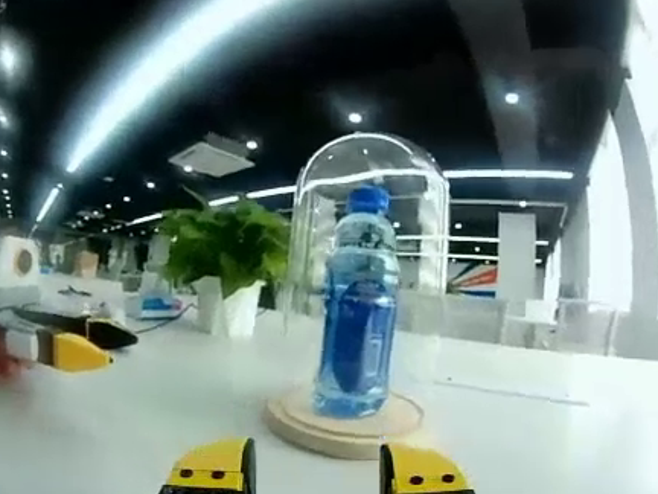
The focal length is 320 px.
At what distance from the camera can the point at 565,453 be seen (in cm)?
18.3

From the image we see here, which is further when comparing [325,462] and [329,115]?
[329,115]

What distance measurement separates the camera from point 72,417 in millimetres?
173

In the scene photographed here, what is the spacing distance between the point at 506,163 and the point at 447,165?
802 mm

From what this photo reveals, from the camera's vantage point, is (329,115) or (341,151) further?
(329,115)

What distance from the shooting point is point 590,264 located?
10.096ft

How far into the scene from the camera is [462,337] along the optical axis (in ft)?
3.521

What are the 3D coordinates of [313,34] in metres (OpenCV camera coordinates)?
(-0.114, -1.763, 2.236)

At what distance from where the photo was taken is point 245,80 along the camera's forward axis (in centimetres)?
281.8

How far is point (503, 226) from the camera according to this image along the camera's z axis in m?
4.823

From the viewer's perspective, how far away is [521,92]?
2.392 meters

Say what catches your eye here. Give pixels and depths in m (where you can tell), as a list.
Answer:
- clear glass dome cover [367, 163]
- blue Mizone bottle [355, 307]: 0.268 m

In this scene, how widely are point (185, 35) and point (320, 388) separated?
2.896m

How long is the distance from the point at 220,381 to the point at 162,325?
1.415 feet

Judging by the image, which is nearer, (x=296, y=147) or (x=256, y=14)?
(x=256, y=14)

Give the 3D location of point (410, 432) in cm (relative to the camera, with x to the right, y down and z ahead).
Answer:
(6.9, 15.0, 22.8)

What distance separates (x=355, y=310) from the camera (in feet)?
0.878
